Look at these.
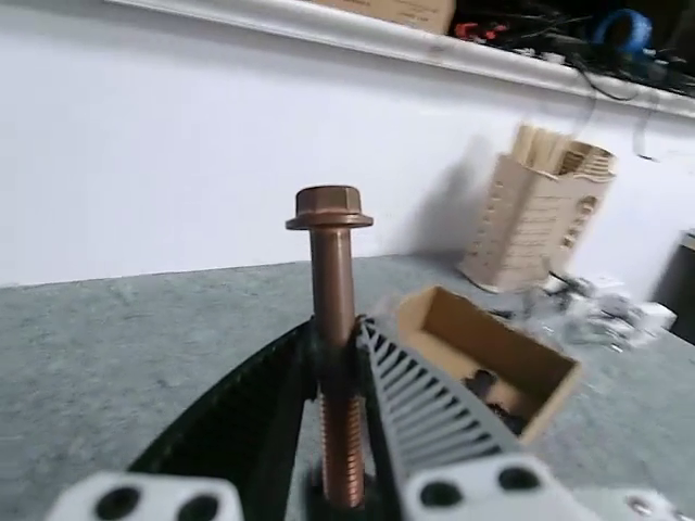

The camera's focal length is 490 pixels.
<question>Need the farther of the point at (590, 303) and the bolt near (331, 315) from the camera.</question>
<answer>the point at (590, 303)</answer>
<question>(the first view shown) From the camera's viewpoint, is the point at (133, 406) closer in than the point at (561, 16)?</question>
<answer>yes</answer>
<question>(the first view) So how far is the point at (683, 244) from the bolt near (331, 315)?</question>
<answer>127.8 centimeters</answer>
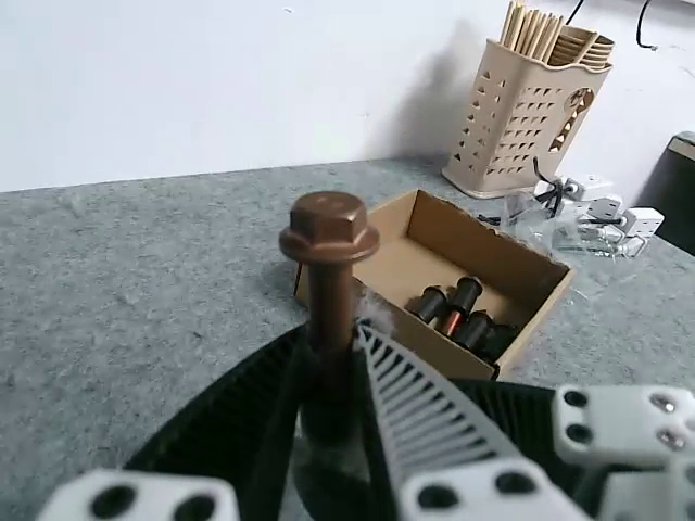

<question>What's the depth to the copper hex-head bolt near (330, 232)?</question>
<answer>10.3 centimeters</answer>
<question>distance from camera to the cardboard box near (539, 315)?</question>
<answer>30.5 centimeters</answer>
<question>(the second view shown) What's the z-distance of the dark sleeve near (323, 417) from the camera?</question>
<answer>12.4 centimeters</answer>
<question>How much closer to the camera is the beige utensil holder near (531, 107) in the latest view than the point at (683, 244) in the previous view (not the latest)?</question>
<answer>62.4 centimeters</answer>
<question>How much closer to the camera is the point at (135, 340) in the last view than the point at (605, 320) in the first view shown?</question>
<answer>26.4 centimeters</answer>
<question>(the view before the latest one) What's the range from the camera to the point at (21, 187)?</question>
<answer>39.0 centimeters</answer>
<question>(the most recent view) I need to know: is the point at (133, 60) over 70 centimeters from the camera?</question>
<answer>no</answer>
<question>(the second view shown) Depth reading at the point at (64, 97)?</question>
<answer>37.6 centimeters</answer>
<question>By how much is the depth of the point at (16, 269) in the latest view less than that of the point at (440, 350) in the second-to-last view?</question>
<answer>14.0 centimeters</answer>
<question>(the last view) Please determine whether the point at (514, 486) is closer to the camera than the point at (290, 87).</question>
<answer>yes</answer>
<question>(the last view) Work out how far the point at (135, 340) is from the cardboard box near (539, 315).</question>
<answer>24.6 centimeters</answer>
